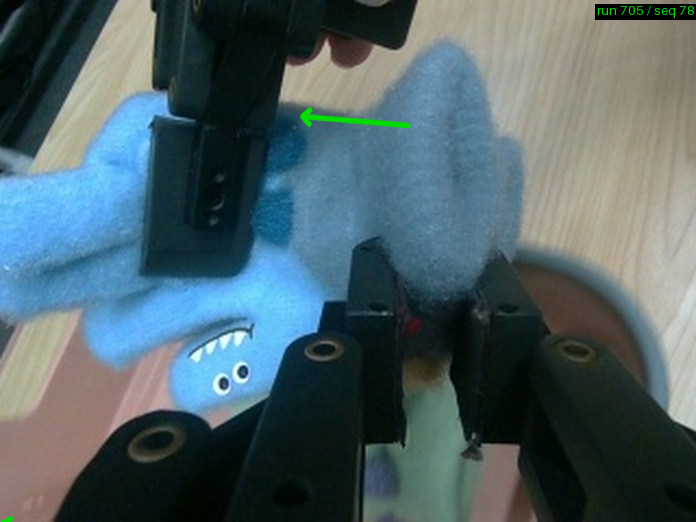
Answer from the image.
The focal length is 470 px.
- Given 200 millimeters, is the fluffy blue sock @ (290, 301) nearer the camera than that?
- yep
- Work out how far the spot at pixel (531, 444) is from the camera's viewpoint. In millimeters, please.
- It's 72 millimeters away.
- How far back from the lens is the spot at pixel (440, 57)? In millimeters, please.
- Maybe 86 millimeters.
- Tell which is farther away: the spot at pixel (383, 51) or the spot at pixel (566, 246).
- I'd go with the spot at pixel (383, 51).
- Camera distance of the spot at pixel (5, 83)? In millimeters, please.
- It's about 1641 millimeters away.
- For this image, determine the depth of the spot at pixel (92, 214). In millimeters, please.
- 108 millimeters or so.
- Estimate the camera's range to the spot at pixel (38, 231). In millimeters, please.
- About 104 millimeters from the camera.
